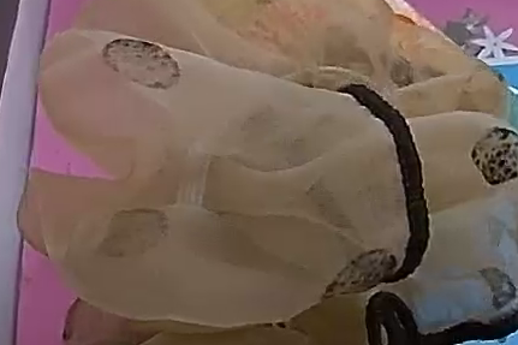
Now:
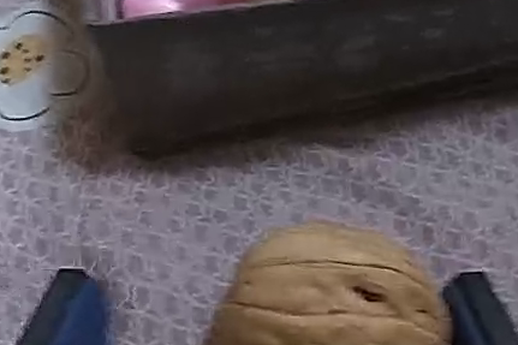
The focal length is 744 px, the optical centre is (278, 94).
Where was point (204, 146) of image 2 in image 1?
out of view
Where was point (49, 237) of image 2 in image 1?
out of view
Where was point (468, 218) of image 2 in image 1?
out of view
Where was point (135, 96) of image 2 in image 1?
out of view
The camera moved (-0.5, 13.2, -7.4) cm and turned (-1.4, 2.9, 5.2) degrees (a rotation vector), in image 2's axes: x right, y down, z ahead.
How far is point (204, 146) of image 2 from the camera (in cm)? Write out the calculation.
Match in image 1: out of view, so can't triangulate
Depth ≈ 14.6 cm
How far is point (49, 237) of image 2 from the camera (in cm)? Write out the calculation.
Match in image 1: out of view, so can't triangulate
Depth ≈ 13.0 cm
